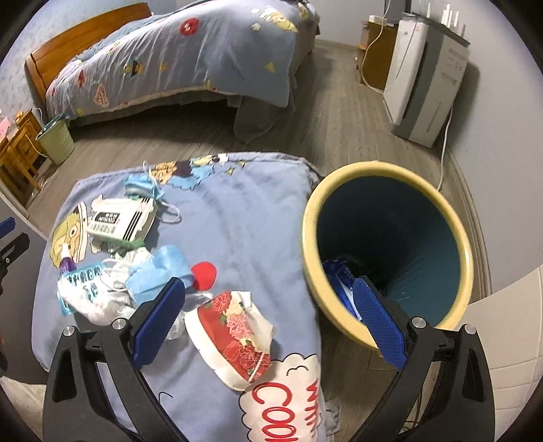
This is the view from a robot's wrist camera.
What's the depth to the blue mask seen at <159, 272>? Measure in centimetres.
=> It's about 19.7 cm away.
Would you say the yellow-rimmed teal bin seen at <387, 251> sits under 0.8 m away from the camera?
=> Yes
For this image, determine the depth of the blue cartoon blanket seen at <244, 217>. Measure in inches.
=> The depth is 10.3 in.
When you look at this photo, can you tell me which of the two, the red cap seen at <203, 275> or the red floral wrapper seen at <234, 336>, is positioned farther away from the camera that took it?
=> That would be the red cap.
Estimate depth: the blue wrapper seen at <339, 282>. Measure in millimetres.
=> Roughly 375 mm from the viewpoint.
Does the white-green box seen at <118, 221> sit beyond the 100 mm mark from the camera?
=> Yes
